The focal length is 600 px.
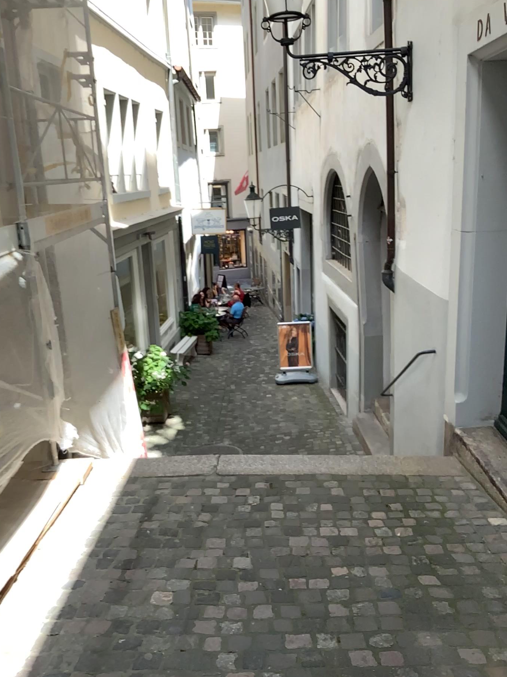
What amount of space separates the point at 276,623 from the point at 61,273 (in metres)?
3.06

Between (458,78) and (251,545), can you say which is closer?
(251,545)

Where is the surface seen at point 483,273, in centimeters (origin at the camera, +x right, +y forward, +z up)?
(147, 381, 41)

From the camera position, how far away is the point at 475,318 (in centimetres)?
390

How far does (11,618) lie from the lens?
246cm

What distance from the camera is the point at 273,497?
11.9 ft

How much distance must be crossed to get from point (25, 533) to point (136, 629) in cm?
113

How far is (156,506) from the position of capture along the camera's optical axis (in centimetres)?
354

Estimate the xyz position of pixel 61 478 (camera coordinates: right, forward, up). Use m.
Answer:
(-1.27, 3.97, -0.93)

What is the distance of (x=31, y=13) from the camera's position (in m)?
3.83

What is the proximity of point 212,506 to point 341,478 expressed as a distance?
89cm

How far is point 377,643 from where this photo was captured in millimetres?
2203

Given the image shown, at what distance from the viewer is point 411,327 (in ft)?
16.0

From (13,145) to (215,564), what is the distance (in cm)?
261

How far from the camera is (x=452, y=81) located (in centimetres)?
378

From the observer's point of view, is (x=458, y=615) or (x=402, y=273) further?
(x=402, y=273)

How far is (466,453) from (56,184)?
3.42m

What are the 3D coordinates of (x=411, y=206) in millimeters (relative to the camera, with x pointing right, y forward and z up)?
(1243, 4712, 1039)

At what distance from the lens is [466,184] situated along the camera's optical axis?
12.2ft

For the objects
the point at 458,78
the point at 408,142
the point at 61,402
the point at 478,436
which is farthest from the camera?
the point at 408,142

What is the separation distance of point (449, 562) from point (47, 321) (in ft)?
9.10

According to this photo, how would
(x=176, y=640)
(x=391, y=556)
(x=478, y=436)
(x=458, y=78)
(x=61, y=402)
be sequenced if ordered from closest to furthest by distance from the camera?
(x=176, y=640), (x=391, y=556), (x=458, y=78), (x=478, y=436), (x=61, y=402)
